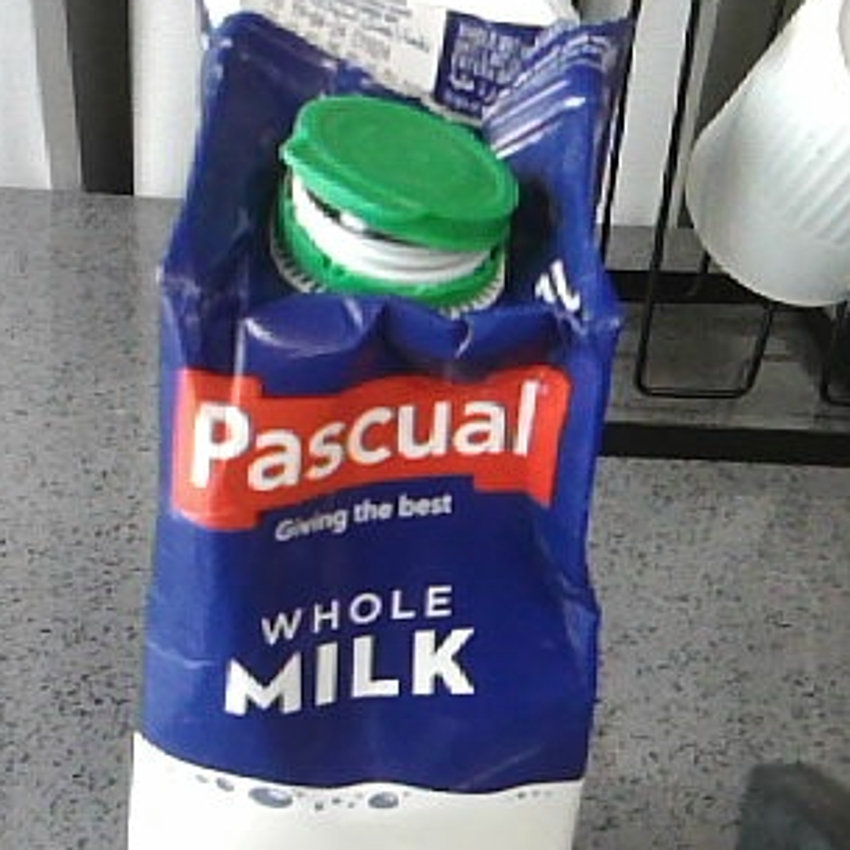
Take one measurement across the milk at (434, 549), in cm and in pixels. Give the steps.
Real size ≈ 5.9 cm
Endpoints: (157, 532), (585, 559)
Size in pixels = √((585 − 157)² + (559 − 532)²) = 429 px
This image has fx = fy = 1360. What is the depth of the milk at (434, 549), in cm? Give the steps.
Depth = focal length × real size / size in pixels = 1360 × 5.9 / 429 = 18.7 cm
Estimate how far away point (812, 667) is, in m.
0.397
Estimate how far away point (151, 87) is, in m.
0.613
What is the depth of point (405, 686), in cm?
19.4
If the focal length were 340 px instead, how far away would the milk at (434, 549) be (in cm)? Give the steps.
Depth = focal length × real size / size in pixels = 340 × 5.9 / 429 = 4.7 cm
